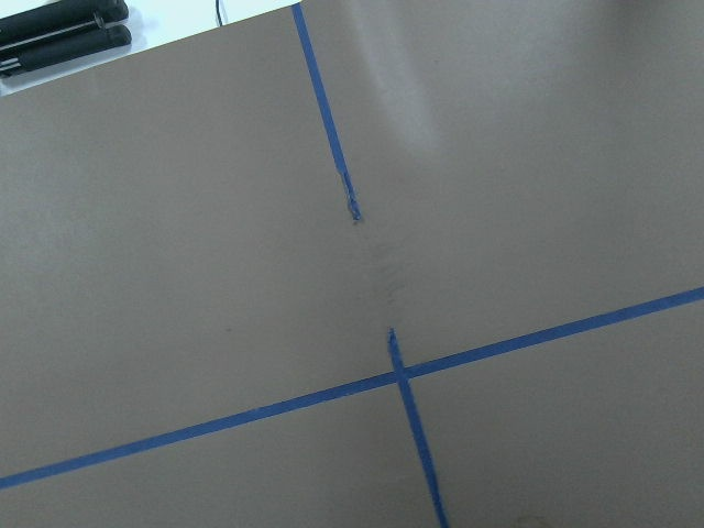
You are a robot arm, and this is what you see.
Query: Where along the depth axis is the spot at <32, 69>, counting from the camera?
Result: 68.2 cm
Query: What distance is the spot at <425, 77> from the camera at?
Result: 50.8 cm
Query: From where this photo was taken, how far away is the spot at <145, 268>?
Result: 50.4 cm
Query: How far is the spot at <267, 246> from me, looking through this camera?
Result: 49.2 cm
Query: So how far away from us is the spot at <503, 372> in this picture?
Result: 44.0 cm
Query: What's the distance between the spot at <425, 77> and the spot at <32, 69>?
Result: 53.6 cm
